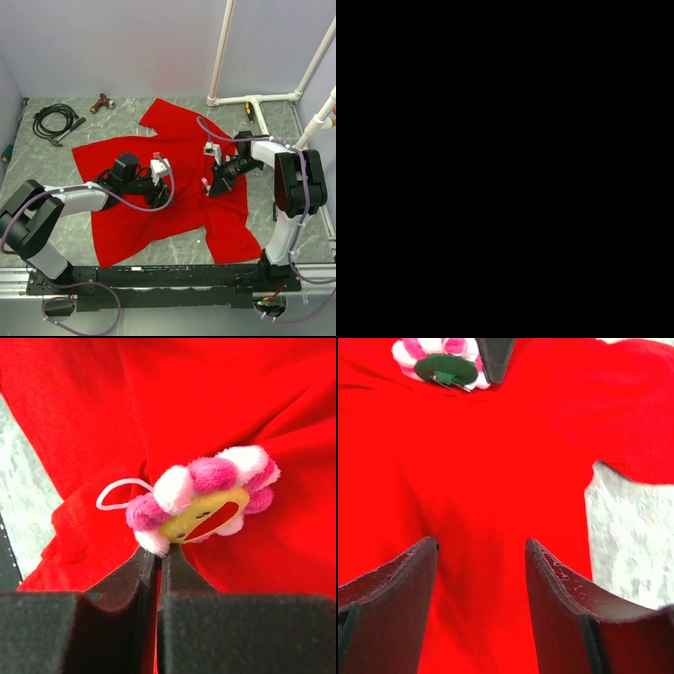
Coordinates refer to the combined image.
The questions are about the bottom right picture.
Is the gripper lined up with the brooch at pixel (445, 359) to within 1 in? True or false?
=> false
9.9 in forward along the gripper axis — would that still leave it short of the brooch at pixel (445, 359)? True or false?
=> false
